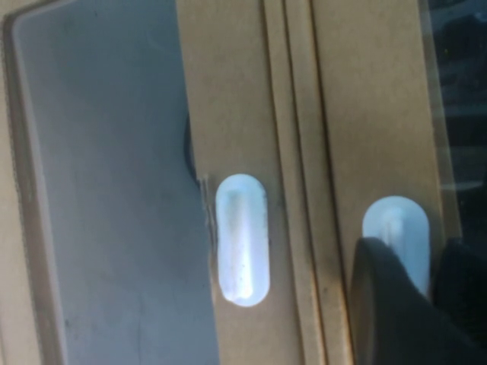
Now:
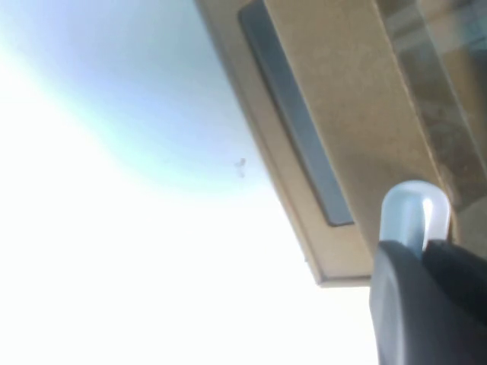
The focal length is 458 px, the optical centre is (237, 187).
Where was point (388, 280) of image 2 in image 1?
on the gripper
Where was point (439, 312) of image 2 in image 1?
on the gripper
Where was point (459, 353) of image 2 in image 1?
on the gripper
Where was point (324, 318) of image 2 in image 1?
out of view
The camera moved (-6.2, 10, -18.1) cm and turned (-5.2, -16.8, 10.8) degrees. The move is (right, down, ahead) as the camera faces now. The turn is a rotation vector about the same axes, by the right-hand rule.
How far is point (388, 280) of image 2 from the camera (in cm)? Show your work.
In image 1: it moves with the camera, so can't triangulate
Estimated depth ≈ 9.5 cm
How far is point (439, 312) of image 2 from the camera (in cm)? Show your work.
In image 1: it moves with the camera, so can't triangulate
Estimated depth ≈ 8.2 cm
